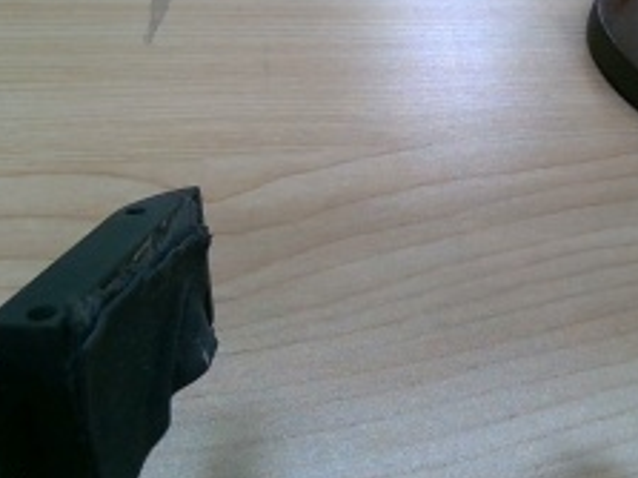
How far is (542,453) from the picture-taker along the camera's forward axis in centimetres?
11.4

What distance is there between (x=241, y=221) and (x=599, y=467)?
9.4cm

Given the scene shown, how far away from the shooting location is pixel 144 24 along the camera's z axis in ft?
0.67

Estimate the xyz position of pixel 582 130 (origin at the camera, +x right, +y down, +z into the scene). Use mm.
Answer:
(75, -31, 169)

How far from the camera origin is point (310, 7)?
0.21m

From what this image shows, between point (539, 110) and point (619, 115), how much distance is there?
0.080ft

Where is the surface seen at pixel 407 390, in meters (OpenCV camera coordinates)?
(0.018, 0.030, 0.123)

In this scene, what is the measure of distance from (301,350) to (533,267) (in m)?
0.06

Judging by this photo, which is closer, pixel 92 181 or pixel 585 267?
pixel 585 267

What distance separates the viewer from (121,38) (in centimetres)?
19.8

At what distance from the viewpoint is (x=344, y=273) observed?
0.14 m

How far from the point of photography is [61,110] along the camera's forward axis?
178mm

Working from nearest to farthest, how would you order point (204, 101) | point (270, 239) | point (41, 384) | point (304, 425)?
point (41, 384) < point (304, 425) < point (270, 239) < point (204, 101)

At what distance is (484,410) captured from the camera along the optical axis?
12.0 cm

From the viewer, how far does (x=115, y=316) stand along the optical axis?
2.80 inches

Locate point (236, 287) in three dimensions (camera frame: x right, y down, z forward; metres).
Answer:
(-0.018, 0.010, 0.140)

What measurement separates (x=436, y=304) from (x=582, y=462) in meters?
0.04

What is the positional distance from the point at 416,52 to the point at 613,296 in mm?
99

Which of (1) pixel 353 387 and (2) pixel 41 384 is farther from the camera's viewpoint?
(1) pixel 353 387

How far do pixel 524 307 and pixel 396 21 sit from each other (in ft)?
0.37

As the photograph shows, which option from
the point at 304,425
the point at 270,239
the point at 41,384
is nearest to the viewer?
the point at 41,384

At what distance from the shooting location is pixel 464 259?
142 mm

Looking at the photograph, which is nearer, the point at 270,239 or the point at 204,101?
the point at 270,239
